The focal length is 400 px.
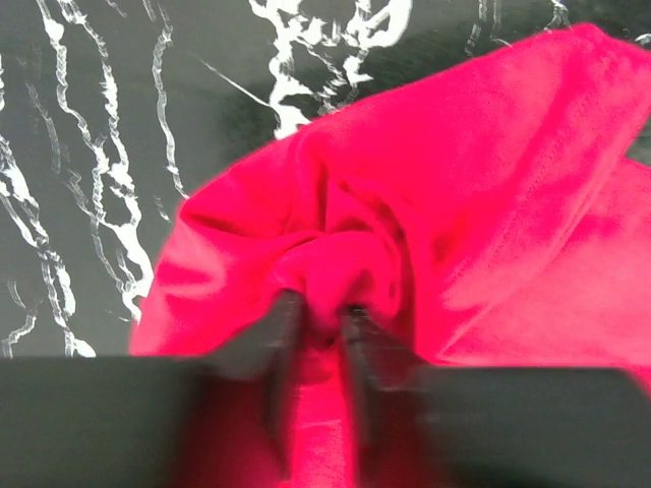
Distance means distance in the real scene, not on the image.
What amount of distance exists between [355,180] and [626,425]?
0.112m

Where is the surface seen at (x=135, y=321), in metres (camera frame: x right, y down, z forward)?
(-0.099, 0.038, 0.204)

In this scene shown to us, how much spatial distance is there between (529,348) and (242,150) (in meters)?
0.136

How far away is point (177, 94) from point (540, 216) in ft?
0.490

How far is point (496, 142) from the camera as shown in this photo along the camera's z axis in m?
0.128

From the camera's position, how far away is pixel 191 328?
0.146 meters

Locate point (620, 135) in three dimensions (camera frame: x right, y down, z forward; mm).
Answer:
(90, -34, 120)

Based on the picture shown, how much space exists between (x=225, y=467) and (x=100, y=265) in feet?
0.594

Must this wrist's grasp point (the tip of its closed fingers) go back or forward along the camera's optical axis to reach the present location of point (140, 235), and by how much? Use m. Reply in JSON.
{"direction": "forward", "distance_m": 0.041}

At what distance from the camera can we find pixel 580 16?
125mm

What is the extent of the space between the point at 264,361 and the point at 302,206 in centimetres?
7.2

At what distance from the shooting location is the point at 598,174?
12.3 centimetres

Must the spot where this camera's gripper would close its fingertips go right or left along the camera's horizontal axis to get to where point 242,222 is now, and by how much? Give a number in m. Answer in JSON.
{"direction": "left", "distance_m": 0.029}

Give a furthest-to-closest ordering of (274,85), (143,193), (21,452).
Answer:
(143,193)
(274,85)
(21,452)

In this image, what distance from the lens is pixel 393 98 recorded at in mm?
135

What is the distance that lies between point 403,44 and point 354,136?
0.039 m

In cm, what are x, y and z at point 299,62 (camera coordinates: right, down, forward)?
(-1.1, -7.1, 15.2)

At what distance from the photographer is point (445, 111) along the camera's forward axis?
13.1 centimetres

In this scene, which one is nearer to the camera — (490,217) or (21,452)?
(21,452)

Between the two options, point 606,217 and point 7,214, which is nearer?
point 606,217

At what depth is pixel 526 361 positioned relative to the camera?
0.144 meters

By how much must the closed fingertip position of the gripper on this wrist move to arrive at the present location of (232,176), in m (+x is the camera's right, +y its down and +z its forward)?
(-0.034, -0.046, 0.000)

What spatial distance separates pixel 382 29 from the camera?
14.1 centimetres

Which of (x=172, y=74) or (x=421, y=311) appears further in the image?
(x=172, y=74)

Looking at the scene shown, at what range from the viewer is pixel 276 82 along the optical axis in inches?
6.13

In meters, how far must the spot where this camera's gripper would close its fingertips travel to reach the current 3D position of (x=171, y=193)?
0.088

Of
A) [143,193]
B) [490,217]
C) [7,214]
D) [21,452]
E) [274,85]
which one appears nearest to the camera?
[21,452]
